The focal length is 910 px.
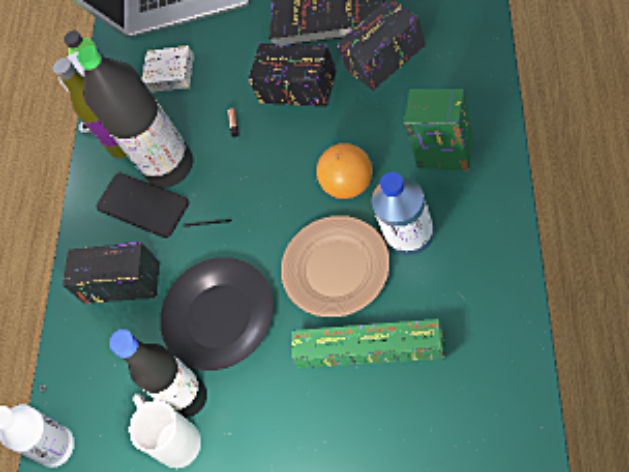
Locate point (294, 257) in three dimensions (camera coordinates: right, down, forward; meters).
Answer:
(-0.029, 0.032, 1.346)

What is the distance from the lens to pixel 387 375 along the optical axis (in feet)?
4.099

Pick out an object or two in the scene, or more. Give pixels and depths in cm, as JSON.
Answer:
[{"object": "plate", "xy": [216, 313], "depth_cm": 134.5}, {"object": "box", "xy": [381, 44], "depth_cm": 140.2}, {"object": "bottle", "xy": [34, 435], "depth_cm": 121.2}]

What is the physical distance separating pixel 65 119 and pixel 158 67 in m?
1.197

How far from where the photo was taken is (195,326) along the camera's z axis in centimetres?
134.4

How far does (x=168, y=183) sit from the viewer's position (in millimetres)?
1460

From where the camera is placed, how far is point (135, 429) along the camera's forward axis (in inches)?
47.67

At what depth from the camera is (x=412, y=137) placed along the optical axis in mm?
1297

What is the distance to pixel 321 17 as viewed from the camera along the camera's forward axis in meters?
1.520

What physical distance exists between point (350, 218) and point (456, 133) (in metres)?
0.200

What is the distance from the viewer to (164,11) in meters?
1.634

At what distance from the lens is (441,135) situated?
127.8 centimetres

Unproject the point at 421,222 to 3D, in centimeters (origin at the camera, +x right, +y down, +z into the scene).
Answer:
(14.3, -1.9, 125.1)

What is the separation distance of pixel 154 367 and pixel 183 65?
1.990 feet
